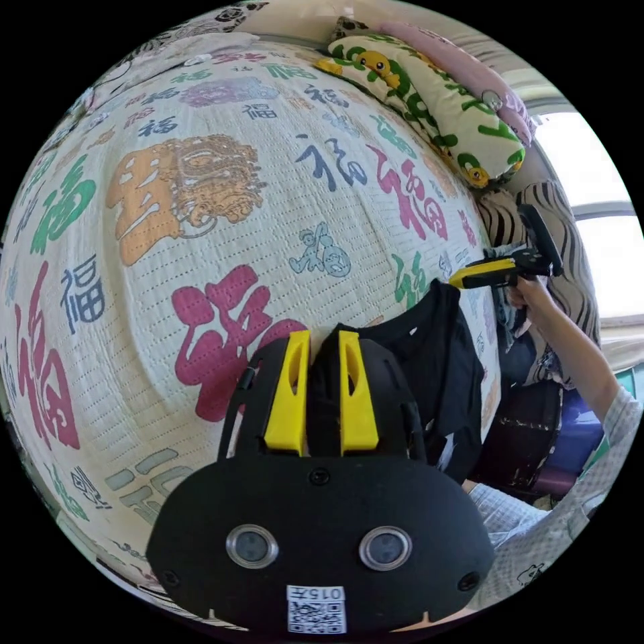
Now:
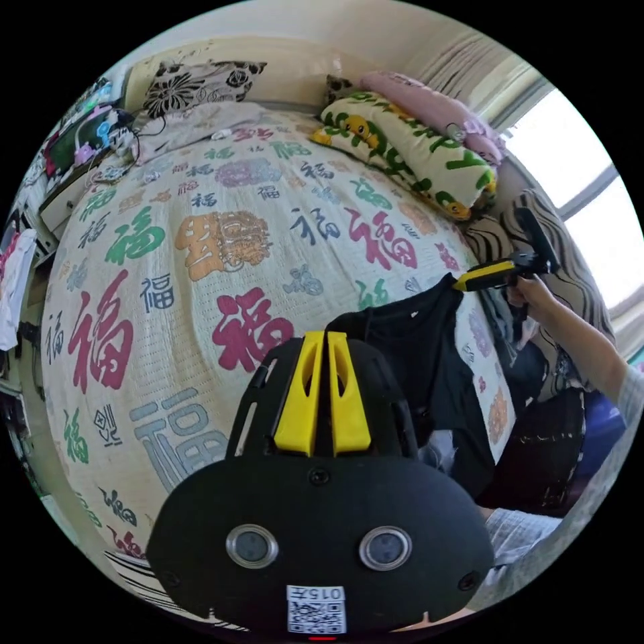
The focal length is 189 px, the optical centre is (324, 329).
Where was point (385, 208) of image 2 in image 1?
[410, 156]
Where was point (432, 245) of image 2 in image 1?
[456, 211]
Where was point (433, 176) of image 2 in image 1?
[460, 135]
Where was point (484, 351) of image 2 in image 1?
[490, 339]
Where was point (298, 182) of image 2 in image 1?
[303, 104]
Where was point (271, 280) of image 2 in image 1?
[267, 249]
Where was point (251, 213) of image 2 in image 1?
[231, 137]
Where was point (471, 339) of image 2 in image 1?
[483, 327]
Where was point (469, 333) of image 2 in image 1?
[482, 320]
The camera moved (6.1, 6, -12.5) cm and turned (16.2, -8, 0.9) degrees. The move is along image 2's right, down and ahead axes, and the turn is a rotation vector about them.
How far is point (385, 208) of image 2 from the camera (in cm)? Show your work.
Match in image 1: (410, 156)
Lens distortion: too large to triangulate
Depth ≈ 51.8 cm
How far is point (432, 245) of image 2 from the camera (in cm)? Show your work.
Match in image 1: (456, 211)
Lens distortion: too large to triangulate
Depth ≈ 55.1 cm
